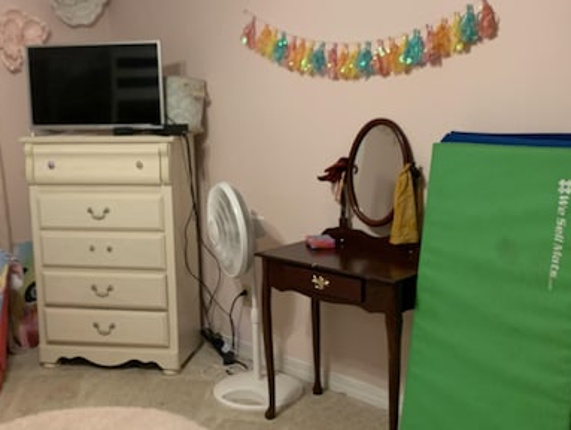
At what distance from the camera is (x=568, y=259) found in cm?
219

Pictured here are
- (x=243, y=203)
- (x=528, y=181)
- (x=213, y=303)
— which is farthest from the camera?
(x=213, y=303)

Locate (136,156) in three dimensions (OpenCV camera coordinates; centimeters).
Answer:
(-70, -28, 343)

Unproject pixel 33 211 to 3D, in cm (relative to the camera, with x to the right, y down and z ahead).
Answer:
(-124, -2, 356)

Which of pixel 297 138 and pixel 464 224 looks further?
pixel 297 138

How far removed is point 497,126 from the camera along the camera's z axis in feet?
8.74

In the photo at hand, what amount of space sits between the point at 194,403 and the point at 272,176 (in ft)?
3.56

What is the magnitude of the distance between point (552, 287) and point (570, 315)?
0.09m

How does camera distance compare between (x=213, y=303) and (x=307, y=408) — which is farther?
(x=213, y=303)

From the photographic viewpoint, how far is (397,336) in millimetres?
2541

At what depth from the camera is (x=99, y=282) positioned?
357 centimetres

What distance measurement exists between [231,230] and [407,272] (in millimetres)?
826

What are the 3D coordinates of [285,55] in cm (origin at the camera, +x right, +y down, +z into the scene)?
(0, -71, 328)

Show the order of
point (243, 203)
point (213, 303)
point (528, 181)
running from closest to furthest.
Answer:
point (528, 181)
point (243, 203)
point (213, 303)

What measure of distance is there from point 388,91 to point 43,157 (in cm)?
169

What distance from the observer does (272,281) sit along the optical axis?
2933 mm

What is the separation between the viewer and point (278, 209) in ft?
11.4

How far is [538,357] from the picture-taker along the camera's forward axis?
7.40 ft

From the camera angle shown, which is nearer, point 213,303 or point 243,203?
point 243,203

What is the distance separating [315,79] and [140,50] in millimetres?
888

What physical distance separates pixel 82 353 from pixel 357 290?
5.49 ft

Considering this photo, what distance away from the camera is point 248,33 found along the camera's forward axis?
3.43 meters

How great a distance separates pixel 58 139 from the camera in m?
3.46
